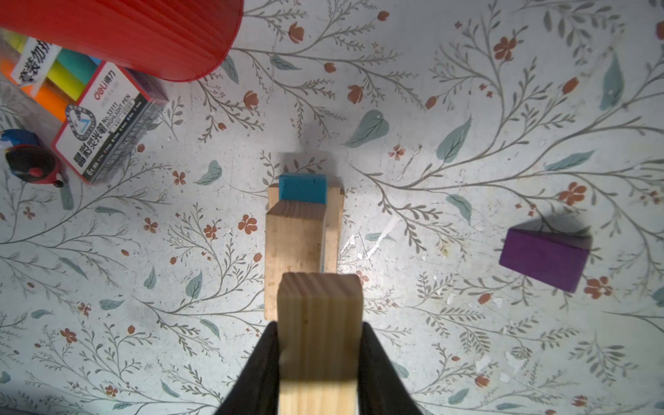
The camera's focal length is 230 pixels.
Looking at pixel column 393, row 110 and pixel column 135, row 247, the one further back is pixel column 135, row 247.
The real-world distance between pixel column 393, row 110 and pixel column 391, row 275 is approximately five inches.
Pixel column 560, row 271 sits six inches from the camera.
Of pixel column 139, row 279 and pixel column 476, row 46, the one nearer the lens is pixel column 476, row 46.
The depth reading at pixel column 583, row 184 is six inches.
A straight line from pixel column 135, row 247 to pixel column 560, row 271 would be thirteen inches long.
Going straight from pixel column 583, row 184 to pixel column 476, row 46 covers five inches.
